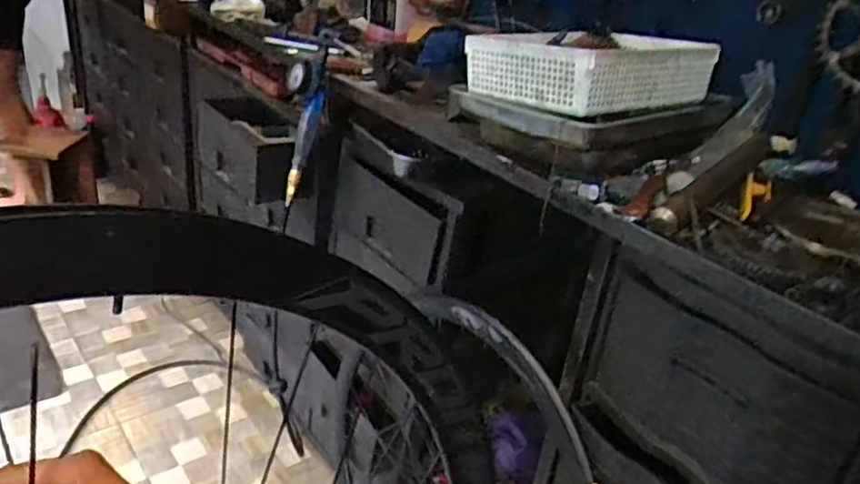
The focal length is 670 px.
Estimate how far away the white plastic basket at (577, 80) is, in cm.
102.8
